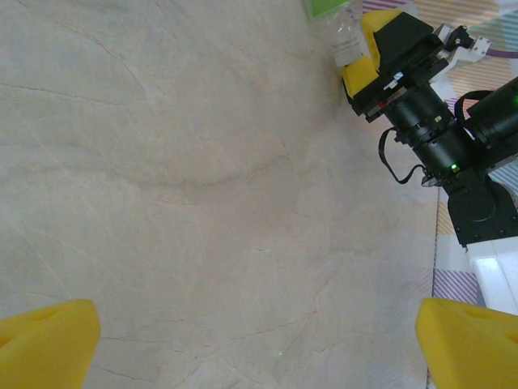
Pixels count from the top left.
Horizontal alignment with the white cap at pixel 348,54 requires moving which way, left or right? right
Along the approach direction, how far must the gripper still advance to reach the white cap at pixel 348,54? 37.4 cm
